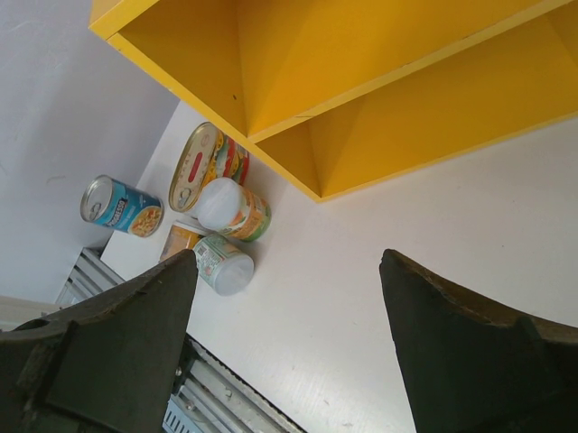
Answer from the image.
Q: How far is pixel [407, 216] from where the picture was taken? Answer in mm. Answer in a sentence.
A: The distance from the camera to pixel [407, 216] is 442 mm.
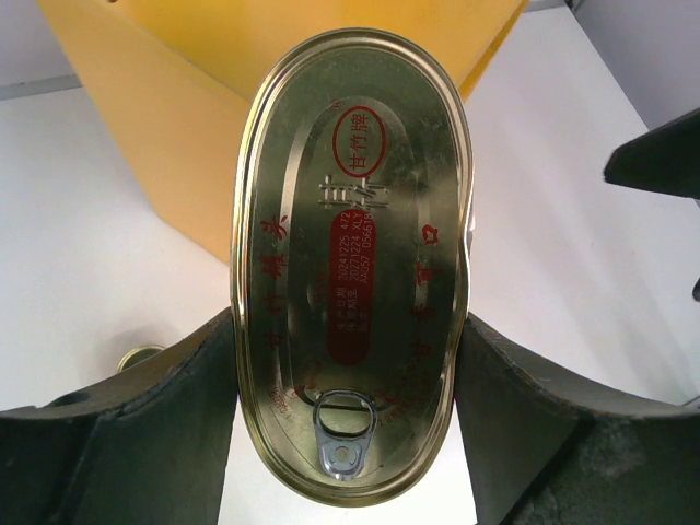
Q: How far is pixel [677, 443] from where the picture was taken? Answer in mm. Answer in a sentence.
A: The distance from the camera to pixel [677, 443] is 47 mm.
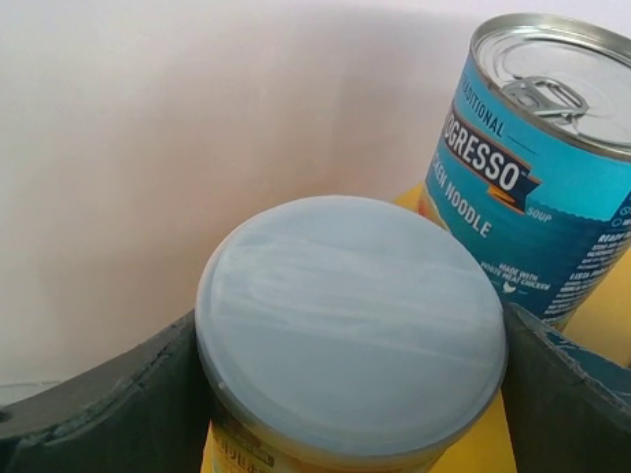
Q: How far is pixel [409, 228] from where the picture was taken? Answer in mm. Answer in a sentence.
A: The distance from the camera to pixel [409, 228] is 144 mm.
